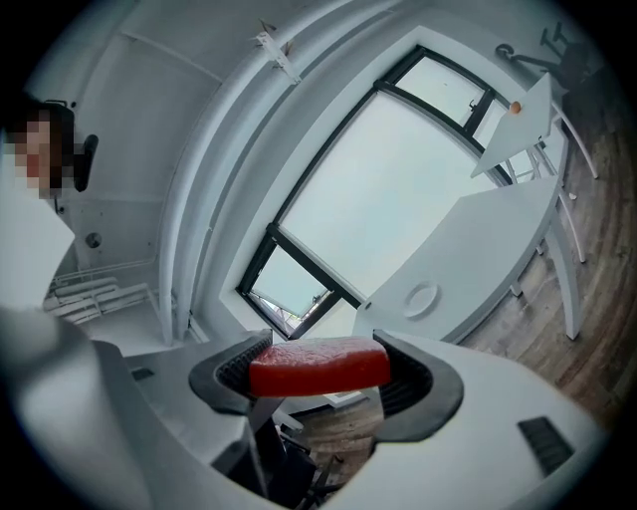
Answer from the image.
<question>Which one is closer to the lens, the plate at (422, 299) or the surface at (331, 140), in this image?</question>
<answer>the plate at (422, 299)</answer>
<question>Distance of the surface at (331, 140) relative to the plate at (422, 299)?</question>
<answer>130.0 cm</answer>
<question>What's the difference between how far the surface at (230, 303) is and how far the surface at (246, 172) is from the camera?</question>
<answer>45.4 cm</answer>
<question>how far is the surface at (230, 303) from the surface at (271, 248) in real life</question>
<answer>78.1 cm</answer>
<question>How do the surface at (342, 168) and the surface at (433, 282) compare, which is closer to the camera?</question>
<answer>the surface at (433, 282)</answer>
<question>i need the depth for the surface at (271, 248)</question>
<answer>144.9 cm</answer>
